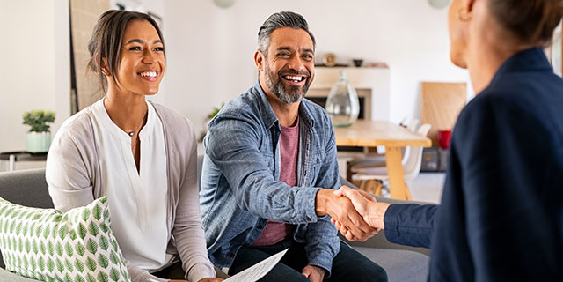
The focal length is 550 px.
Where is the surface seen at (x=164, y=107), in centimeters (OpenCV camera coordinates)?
(-36, -10, 171)

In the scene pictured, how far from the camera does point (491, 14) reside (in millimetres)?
778

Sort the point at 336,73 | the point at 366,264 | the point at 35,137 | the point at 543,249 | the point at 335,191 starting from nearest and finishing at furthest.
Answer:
the point at 543,249, the point at 335,191, the point at 366,264, the point at 35,137, the point at 336,73

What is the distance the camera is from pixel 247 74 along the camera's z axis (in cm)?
828

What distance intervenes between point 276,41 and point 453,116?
6733mm

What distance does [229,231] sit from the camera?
5.76ft

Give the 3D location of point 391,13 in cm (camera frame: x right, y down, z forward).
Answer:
(165, -190, 819)

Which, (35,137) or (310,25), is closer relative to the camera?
(35,137)

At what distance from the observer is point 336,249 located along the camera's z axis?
1.86 metres

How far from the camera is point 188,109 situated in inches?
288

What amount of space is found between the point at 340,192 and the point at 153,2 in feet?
17.1

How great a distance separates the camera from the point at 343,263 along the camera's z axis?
1825mm

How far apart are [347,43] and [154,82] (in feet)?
22.7

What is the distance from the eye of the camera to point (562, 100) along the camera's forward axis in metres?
0.75

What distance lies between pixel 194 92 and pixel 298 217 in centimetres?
617

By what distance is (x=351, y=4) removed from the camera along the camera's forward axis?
324 inches

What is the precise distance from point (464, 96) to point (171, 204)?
23.8 ft

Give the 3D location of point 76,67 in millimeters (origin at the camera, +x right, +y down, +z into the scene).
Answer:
(-1663, -595, 4441)

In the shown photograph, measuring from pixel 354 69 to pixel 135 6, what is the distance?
342cm

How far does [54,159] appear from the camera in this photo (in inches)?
56.3

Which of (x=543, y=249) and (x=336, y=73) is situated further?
(x=336, y=73)

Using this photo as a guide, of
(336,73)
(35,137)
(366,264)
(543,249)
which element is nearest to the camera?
(543,249)

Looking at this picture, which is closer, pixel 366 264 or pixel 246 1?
pixel 366 264
